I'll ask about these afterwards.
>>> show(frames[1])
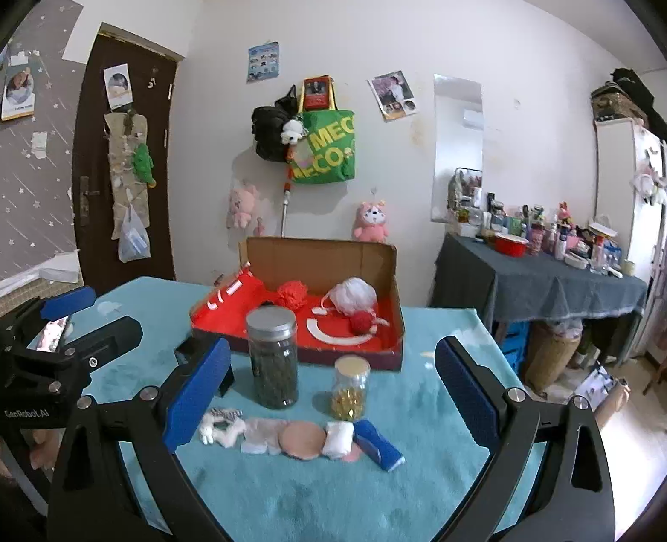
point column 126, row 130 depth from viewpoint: 100.6 centimeters
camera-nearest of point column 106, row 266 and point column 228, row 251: Point column 106, row 266
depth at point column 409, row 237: 141.8 centimeters
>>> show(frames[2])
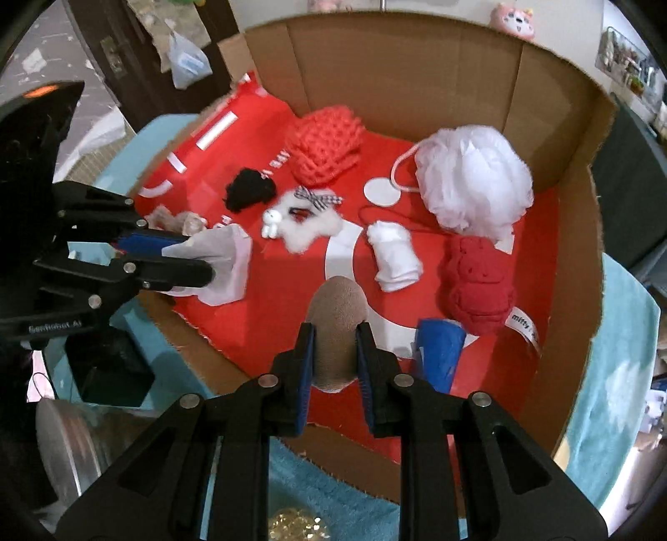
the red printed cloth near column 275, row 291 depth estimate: 18.1 centimeters
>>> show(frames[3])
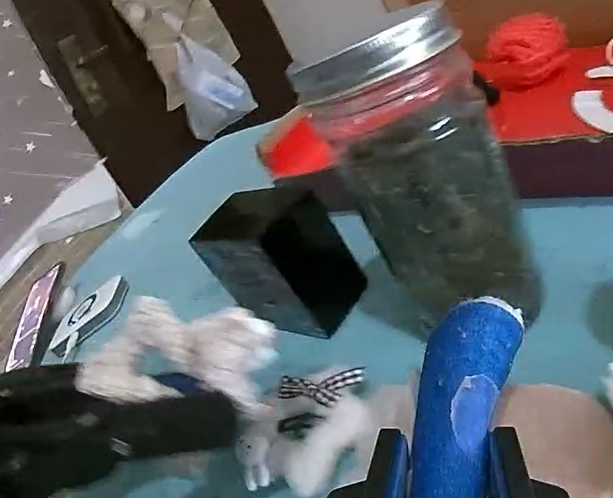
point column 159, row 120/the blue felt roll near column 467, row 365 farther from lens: Point column 159, row 120
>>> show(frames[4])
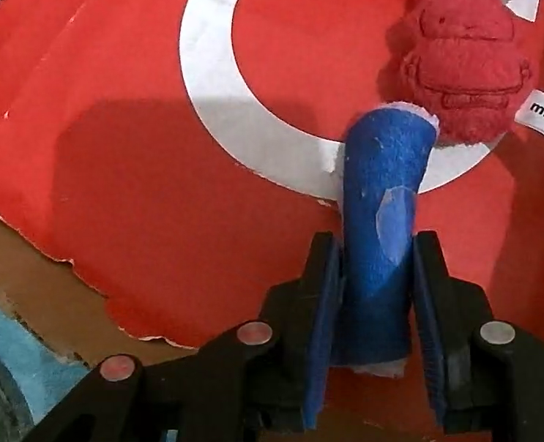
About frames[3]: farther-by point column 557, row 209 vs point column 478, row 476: 13.5 centimeters
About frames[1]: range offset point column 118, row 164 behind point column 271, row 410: 72.4 centimeters
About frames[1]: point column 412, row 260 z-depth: 145.7 centimeters
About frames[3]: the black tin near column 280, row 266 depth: 23.0 centimeters
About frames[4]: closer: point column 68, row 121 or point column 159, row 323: Point column 159, row 323
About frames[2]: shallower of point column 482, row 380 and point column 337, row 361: Point column 337, row 361
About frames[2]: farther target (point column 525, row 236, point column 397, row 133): Point column 397, row 133
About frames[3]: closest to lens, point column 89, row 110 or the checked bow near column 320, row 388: The checked bow near column 320, row 388
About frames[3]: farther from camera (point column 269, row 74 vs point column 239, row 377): Point column 269, row 74
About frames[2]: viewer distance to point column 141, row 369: 15.9 centimeters
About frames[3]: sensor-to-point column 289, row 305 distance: 24.8 centimeters
